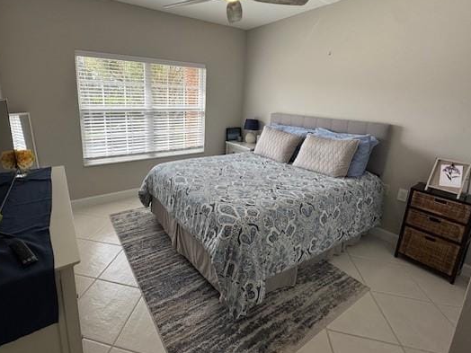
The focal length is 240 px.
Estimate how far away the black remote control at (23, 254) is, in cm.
98.1
